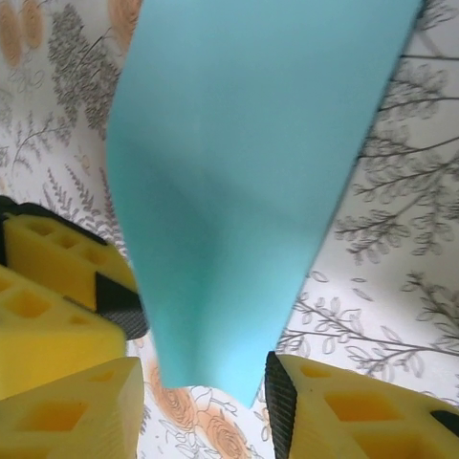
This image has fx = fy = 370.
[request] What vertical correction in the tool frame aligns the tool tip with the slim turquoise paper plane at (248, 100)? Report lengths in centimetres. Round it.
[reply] up: 6 centimeters
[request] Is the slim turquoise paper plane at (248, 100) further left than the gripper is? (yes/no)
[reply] no
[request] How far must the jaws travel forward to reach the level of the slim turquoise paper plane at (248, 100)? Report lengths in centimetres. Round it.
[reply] 6 centimeters
